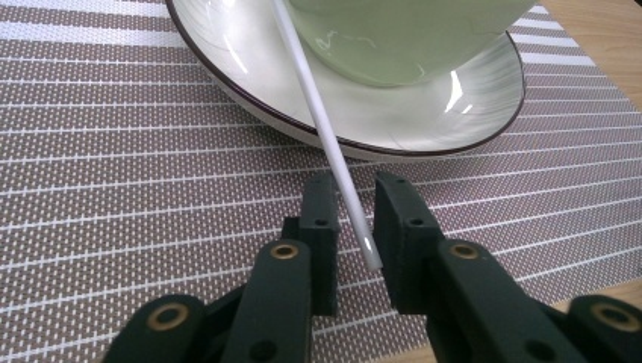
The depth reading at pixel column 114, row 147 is 12.5 centimeters.
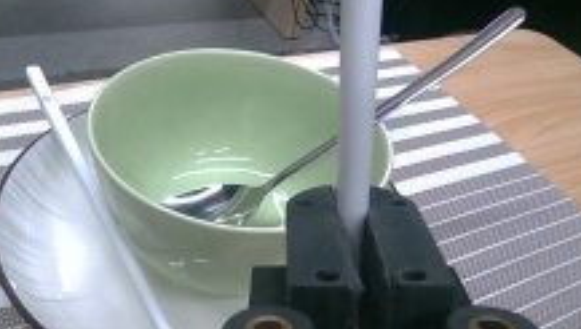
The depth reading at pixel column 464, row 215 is 32.9 centimeters.
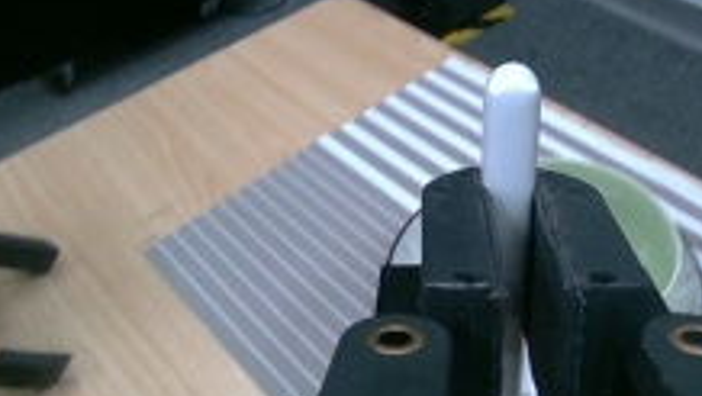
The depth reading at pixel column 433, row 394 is 6.2 centimeters.
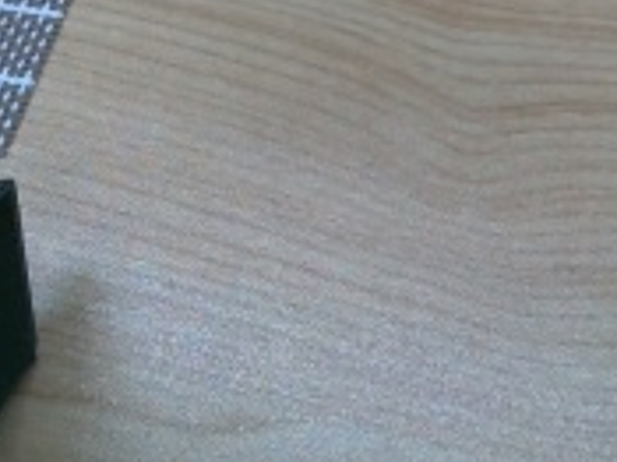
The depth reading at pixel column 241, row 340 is 10.0 centimeters.
